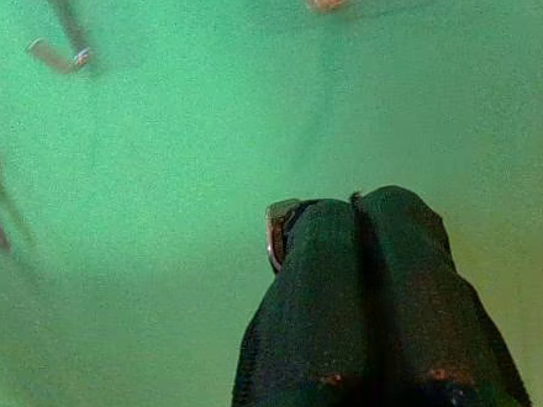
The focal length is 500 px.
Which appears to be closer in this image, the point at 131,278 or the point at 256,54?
the point at 256,54

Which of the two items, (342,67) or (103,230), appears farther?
(103,230)

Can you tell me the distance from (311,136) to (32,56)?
104 mm

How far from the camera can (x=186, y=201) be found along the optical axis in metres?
0.18

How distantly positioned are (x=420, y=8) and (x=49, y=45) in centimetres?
12.4

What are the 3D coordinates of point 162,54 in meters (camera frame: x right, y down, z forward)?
(-0.033, -0.046, 0.154)

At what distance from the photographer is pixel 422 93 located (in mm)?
124

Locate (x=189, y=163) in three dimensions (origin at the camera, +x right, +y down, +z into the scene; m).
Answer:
(-0.028, -0.014, 0.173)

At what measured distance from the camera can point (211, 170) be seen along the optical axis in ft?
0.56

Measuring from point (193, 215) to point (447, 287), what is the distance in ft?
0.43

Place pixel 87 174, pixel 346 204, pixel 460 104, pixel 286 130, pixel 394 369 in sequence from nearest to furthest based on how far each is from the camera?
pixel 394 369
pixel 346 204
pixel 460 104
pixel 286 130
pixel 87 174

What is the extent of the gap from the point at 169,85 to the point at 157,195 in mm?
46

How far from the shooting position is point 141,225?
0.20 meters

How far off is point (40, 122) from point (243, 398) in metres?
0.17

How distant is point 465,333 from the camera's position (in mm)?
62

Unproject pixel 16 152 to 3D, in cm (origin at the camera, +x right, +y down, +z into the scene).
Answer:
(-10.3, -2.1, 21.0)

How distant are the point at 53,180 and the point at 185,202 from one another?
63 mm

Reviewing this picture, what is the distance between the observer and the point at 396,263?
0.07 meters

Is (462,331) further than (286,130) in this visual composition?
No

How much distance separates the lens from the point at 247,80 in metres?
0.14

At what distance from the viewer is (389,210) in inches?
3.44

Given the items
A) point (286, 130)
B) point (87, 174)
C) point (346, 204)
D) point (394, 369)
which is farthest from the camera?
point (87, 174)

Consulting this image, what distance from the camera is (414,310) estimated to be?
0.06 meters
